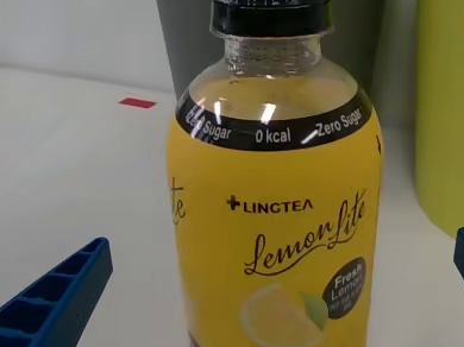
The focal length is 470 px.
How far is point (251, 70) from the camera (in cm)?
11.6
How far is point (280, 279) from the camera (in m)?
0.119
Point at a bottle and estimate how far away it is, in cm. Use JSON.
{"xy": [277, 253], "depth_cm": 11.6}
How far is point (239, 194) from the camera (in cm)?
11.1
